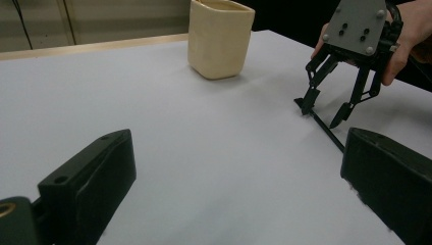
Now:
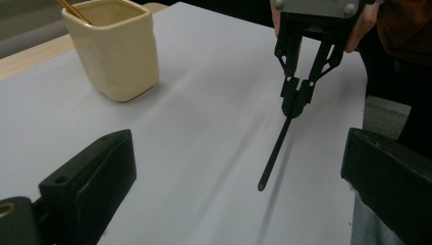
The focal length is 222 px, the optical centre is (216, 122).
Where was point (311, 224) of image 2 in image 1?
[368, 218]
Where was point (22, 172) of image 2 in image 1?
[126, 99]
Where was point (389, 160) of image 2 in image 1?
on the gripper
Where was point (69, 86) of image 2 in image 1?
[170, 60]
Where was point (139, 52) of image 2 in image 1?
[235, 40]
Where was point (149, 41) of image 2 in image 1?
[245, 33]
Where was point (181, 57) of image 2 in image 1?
[263, 64]
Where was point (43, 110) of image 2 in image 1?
[149, 69]
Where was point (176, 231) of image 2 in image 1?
[231, 173]
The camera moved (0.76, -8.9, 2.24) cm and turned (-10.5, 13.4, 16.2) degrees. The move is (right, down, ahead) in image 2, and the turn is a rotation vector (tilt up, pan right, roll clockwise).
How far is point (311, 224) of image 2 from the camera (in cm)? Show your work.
Same point in image 1: (368, 218)
Lens distortion: small
Without the rotation = (368, 218) rotated by (10.5, -13.4, -16.2) degrees = (309, 133)
Shift in y = 133 − 224 = -91 px
Pixels from centre = 133 − 122 = 11 px
Depth = (focal length × move down − pixels from centre × move ahead) / shift = (222 × (-8.9) − 11 × 2.24) / (-91) = (-1975.8 − 24.64) / (-91) = -2000.44 / (-91) = 22.0 cm
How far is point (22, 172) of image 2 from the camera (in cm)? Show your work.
Same point in image 1: (126, 99)
Lens distortion: small
Without the rotation = (126, 99) rotated by (10.5, -13.4, -16.2) degrees = (45, 90)
Shift in y = 90 − 172 = -82 px
Pixels from centre = 90 − 122 = -32 px
Depth = (focal length × move down − pixels from centre × move ahead) / shift = (222 × (-8.9) − (-32) × 2.24) / (-82) = (-1975.8 − (-71.68)) / (-82) = -1904.12 / (-82) = 23.2 cm
